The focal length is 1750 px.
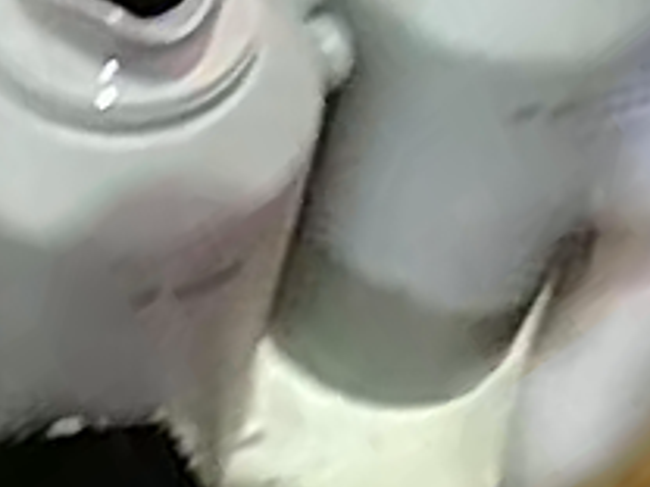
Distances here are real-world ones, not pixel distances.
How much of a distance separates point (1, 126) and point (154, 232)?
64mm

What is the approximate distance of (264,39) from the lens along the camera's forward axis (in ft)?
2.062

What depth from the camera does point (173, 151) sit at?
1.929ft

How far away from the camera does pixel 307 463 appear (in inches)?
36.17

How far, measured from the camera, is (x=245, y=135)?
0.607m

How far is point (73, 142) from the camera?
590mm

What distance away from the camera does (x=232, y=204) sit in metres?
0.603

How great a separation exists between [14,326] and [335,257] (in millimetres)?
189

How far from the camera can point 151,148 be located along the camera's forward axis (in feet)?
1.928

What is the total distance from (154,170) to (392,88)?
0.143 m

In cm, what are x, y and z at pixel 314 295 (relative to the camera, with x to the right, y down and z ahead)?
(-0.5, 2.4, 82.8)

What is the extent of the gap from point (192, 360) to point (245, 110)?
0.495ft

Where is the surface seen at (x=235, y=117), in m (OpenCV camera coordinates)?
(-0.031, -0.044, 0.605)

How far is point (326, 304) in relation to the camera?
0.832 metres

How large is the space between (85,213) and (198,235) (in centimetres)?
4.0

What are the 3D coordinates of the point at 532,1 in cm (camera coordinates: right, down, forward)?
(7.4, -8.7, 64.4)

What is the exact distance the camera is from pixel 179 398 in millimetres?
705

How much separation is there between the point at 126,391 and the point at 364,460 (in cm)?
23.6
